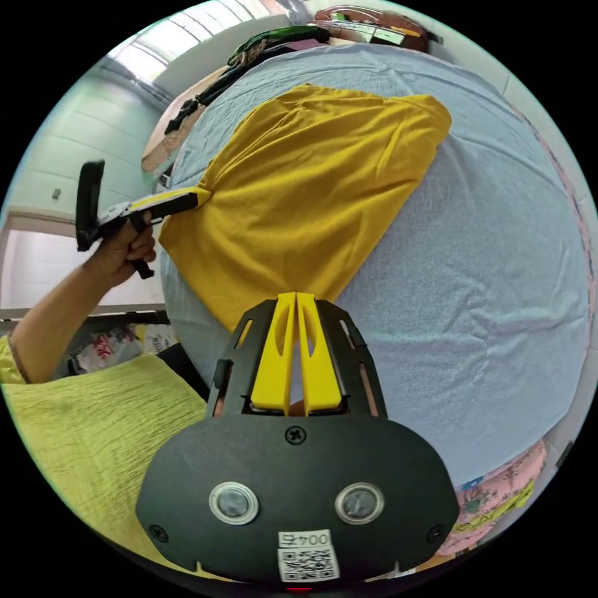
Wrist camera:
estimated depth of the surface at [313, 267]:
184 mm
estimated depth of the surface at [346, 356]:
76 mm
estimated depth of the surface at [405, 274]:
169 mm
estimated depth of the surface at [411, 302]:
168 mm
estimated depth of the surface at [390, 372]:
175 mm
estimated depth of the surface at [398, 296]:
172 mm
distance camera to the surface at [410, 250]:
166 mm
